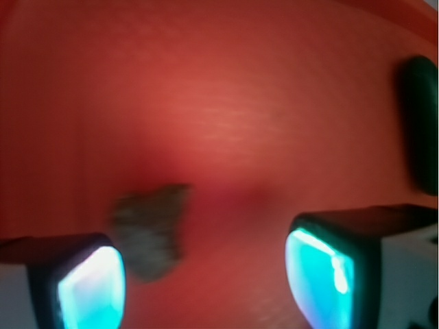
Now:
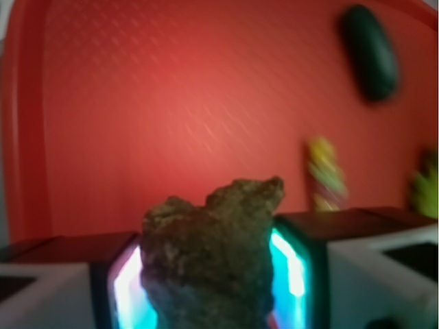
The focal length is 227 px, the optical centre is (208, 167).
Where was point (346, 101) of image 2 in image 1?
[397, 192]
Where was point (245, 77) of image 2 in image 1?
[273, 156]
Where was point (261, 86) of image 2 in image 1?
[293, 170]
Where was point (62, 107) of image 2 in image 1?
[24, 179]
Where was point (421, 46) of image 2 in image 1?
out of view
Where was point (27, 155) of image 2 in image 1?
out of view
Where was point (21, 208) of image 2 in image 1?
out of view
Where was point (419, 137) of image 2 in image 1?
out of view
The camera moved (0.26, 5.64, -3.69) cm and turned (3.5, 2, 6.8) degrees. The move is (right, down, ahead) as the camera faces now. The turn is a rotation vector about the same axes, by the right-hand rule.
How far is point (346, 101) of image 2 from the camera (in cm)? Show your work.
Same point in image 1: (397, 192)
Lens distortion: too large to triangulate
Estimated depth ≈ 15.7 cm
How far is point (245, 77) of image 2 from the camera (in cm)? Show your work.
Same point in image 1: (273, 156)
Lens distortion: small
Without the rotation = (273, 156) rotated by (-3.5, -2, -6.8) degrees = (263, 163)
Shift in y = 163 − 77 = 86 px
Pixels from centre = 163 − 167 = -4 px
Depth = (focal length × move down − pixels from centre × move ahead) / shift = (227 × 5.64 − (-4) × (-3.69)) / 86 = (1280.28 − 14.76) / 86 = 1265.52 / 86 = 14.7 cm
